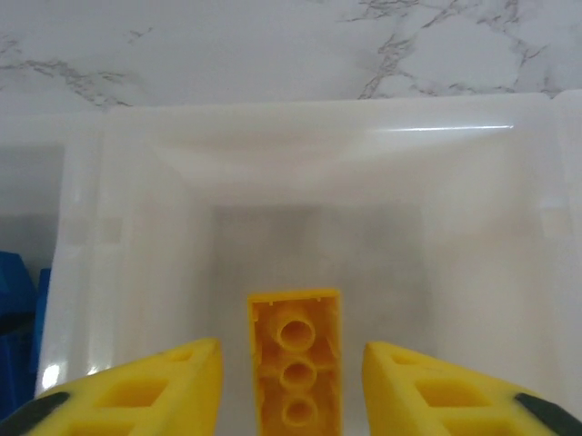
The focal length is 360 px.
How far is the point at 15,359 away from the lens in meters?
0.132

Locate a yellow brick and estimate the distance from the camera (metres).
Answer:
(296, 400), 0.104 metres

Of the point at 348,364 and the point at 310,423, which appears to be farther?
the point at 348,364

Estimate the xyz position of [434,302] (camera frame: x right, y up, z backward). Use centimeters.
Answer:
(6.3, -3.6, -15.6)

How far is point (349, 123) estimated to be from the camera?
0.098m

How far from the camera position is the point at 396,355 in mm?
80

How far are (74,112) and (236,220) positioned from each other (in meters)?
0.109

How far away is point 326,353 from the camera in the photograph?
0.337 ft

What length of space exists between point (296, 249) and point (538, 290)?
9.8 cm

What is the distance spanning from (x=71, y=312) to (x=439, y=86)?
18.4 cm

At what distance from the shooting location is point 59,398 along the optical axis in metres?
0.062

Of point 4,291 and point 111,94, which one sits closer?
point 4,291

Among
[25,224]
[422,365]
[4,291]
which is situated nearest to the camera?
[422,365]

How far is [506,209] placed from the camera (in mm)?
98

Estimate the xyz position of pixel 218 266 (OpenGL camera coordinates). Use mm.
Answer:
(-34, -21, -167)

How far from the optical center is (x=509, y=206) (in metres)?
0.097

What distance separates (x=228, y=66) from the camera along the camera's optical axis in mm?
189

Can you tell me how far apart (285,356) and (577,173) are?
0.293ft
